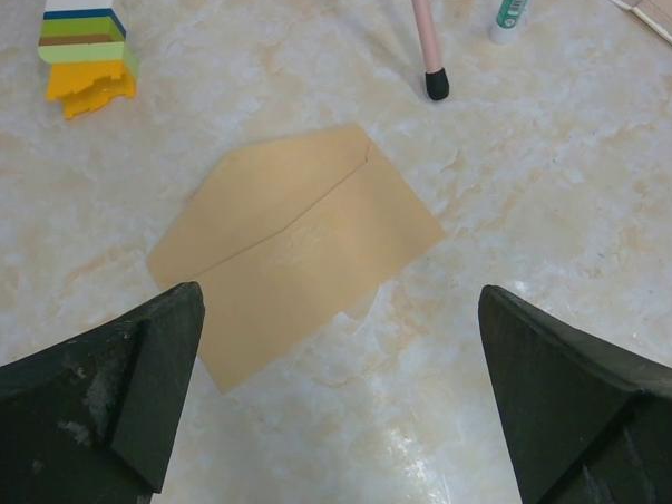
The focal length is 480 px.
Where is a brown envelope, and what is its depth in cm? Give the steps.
Pixel: (303, 224)
Opposite edges: (224, 157), (334, 313)
Size in pixels = sqrt((334 - 224)^2 + (313 - 157)^2) = 191 px
Physical size ≈ 16.7 cm
Distance = focal length * physical size / size in pixels = 480 * 16.7 / 191 = 42.0 cm
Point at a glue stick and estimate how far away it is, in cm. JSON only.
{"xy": [504, 25], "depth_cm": 43.2}
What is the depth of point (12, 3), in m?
0.489
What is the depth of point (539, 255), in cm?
39.2
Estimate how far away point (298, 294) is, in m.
0.389
